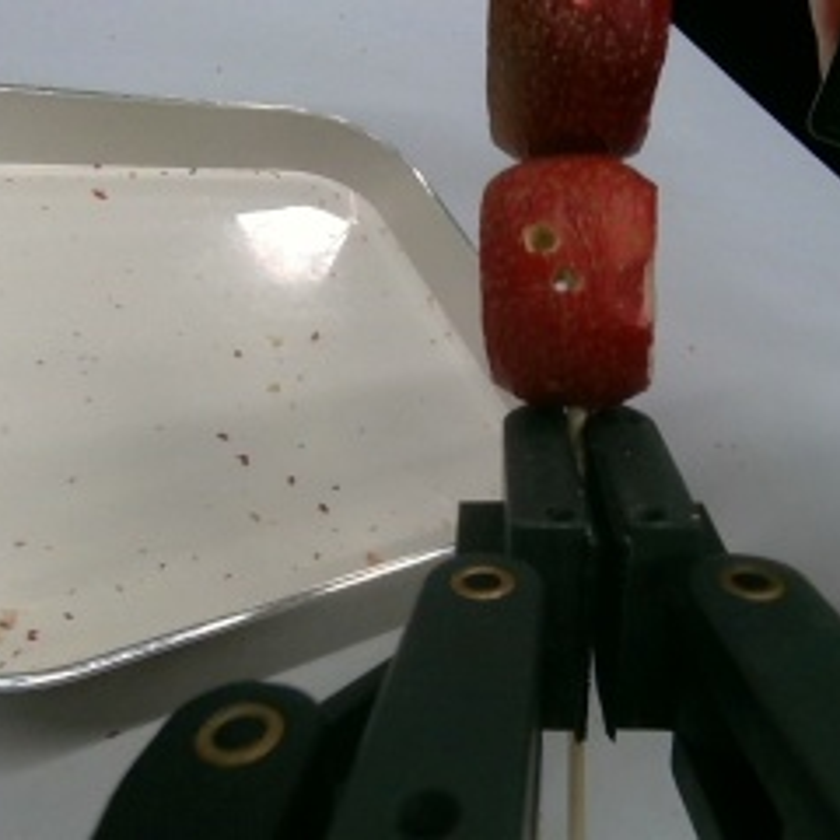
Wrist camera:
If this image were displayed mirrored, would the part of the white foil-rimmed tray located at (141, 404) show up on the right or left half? right
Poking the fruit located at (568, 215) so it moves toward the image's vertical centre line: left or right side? right
